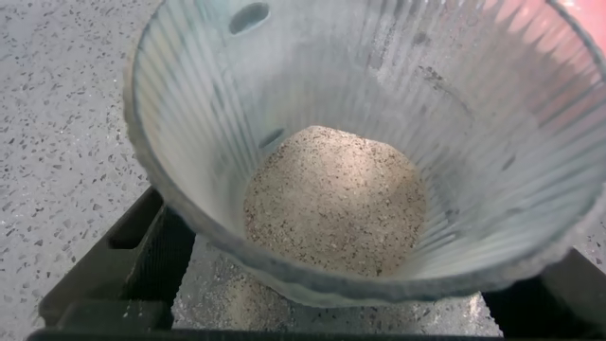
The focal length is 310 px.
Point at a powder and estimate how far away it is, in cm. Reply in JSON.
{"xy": [335, 205], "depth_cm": 14.9}
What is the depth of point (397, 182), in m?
0.153
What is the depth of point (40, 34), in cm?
21.5
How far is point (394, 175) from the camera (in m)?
0.155
